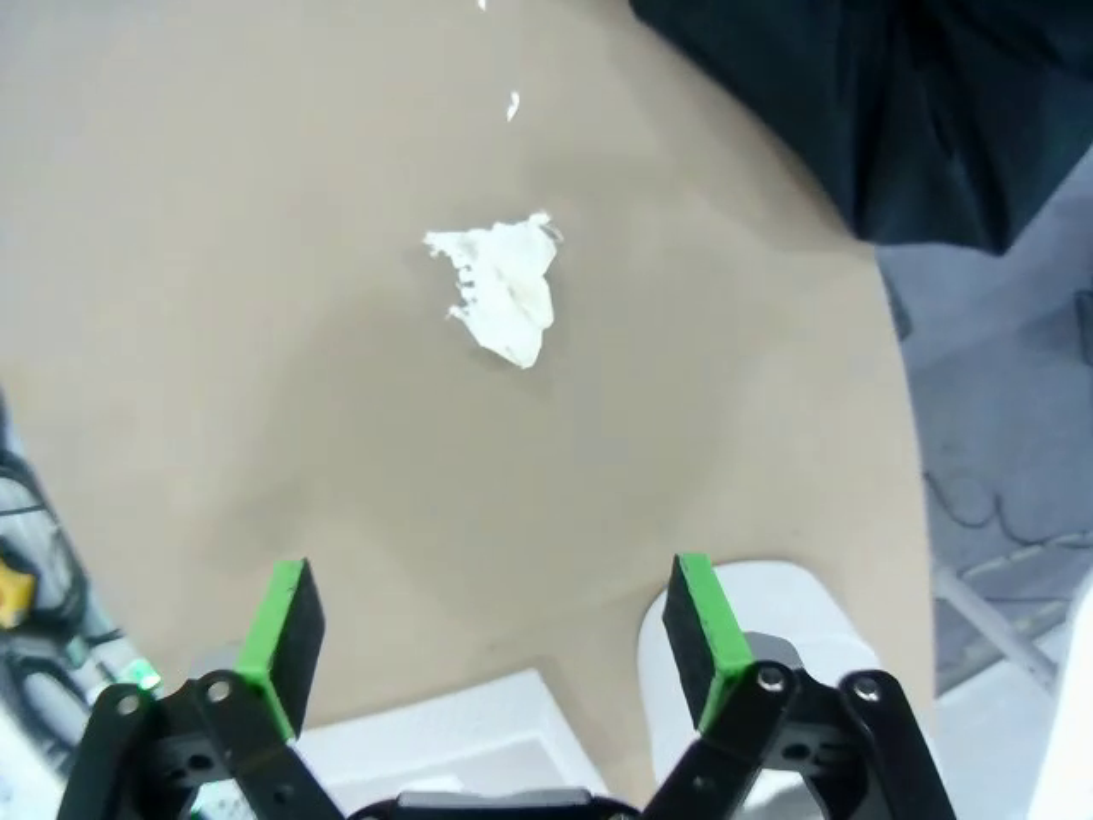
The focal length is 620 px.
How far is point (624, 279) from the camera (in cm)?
32.8
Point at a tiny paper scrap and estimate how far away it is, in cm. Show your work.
Pixel: (502, 260)
Endpoints: (490, 228), (515, 362)
Apparent size = sqrt((515 - 490)^2 + (362 - 228)^2) = 136 px
Actual size ≈ 7.4 cm
Depth = focal length * actual size / apparent size = 620 * 7.4 / 136 = 33.7 cm
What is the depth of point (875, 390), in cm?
34.4
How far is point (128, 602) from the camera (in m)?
0.39
